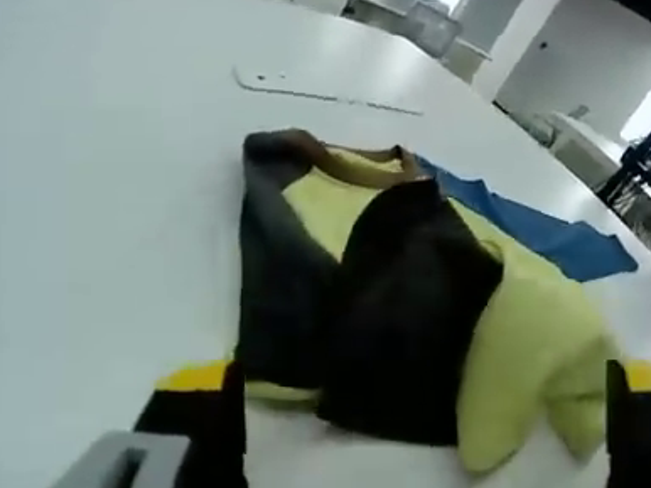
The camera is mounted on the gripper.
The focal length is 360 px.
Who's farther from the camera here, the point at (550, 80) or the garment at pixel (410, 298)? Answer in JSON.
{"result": "point at (550, 80)"}

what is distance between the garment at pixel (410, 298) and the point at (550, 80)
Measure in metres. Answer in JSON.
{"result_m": 5.325}

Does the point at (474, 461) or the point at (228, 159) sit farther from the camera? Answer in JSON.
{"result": "point at (228, 159)"}

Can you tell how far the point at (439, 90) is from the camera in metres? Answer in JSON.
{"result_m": 0.687}

